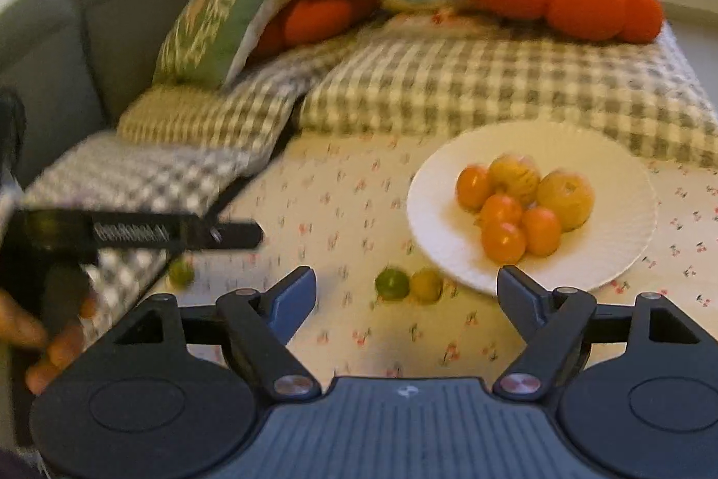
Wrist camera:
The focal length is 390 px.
**Question:** the small yellow fruit located at (426, 284) how wide
In millimeters, please.
**Answer:** 26

**Question:** Camera distance of the small round green fruit located at (392, 282), in millimeters?
**Answer:** 295

**Question:** Between the small yellow fruit located at (426, 284) and the grey checked cushion, which is further from where the shot was taken?
**Answer:** grey checked cushion

**Question:** Please estimate how far the small round green fruit located at (392, 282) lies from the white fluted plate located at (605, 162). In millimeters, please.
**Answer:** 222

